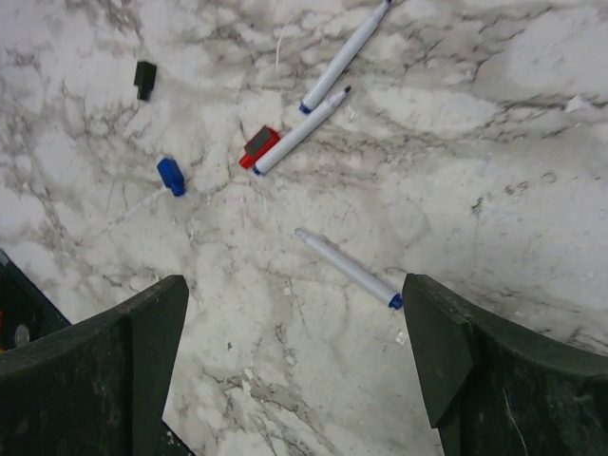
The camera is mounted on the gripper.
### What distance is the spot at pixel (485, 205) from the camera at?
21.3 cm

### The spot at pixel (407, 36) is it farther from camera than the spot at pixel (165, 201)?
nope

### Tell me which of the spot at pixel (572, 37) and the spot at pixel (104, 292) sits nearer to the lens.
the spot at pixel (572, 37)

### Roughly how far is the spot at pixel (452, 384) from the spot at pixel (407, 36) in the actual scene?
21.2 cm

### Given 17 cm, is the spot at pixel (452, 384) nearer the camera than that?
yep

